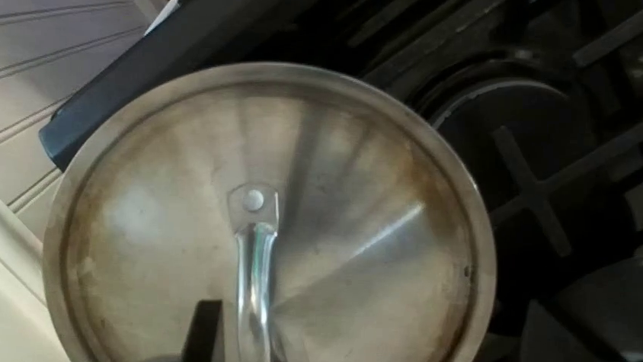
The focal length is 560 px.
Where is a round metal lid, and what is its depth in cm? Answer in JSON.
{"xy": [264, 168], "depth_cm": 21.8}
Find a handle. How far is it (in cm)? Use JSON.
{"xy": [254, 200], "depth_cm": 21.6}
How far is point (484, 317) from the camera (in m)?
0.24
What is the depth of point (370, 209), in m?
0.23
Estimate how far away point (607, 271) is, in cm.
30.5
